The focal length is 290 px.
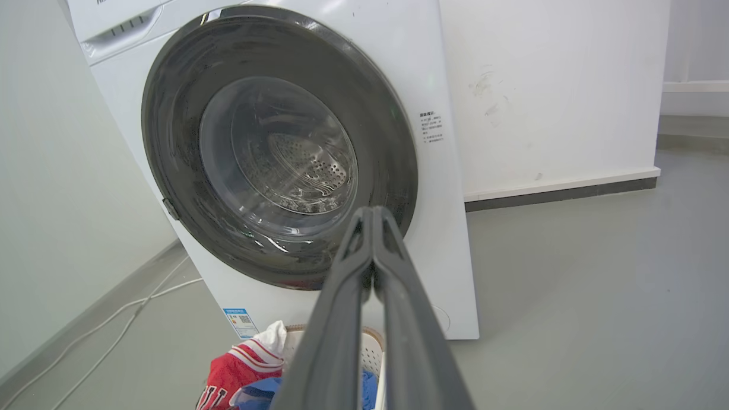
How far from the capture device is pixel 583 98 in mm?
869

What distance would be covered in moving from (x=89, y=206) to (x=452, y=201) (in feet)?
4.355

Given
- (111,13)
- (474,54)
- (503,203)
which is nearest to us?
(111,13)

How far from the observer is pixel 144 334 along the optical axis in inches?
38.12

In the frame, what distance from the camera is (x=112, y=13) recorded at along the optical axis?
44.4 centimetres

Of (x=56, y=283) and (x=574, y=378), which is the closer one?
(x=574, y=378)

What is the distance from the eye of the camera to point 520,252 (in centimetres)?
85.9

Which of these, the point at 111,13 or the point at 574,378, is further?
the point at 574,378

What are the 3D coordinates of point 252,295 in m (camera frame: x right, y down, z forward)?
(-0.264, 0.211, 0.689)

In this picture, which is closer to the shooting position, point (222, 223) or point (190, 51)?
point (190, 51)

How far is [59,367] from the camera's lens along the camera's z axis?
0.918 m

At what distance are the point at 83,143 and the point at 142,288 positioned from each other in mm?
619

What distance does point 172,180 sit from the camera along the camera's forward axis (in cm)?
54.0

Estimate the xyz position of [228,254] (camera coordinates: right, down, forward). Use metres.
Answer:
(-0.275, 0.100, 0.594)

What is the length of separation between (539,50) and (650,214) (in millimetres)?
593

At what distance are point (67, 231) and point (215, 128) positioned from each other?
0.941 metres

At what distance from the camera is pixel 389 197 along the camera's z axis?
45.3cm

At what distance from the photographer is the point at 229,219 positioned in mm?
583

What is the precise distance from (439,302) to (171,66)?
0.618 metres

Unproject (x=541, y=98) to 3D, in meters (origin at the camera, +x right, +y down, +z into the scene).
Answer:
(0.552, -0.333, 0.894)

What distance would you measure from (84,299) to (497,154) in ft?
5.147

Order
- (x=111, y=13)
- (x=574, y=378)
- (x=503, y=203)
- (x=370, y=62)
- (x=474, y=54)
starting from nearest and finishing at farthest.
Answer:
1. (x=370, y=62)
2. (x=111, y=13)
3. (x=574, y=378)
4. (x=474, y=54)
5. (x=503, y=203)

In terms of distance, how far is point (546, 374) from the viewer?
549 mm
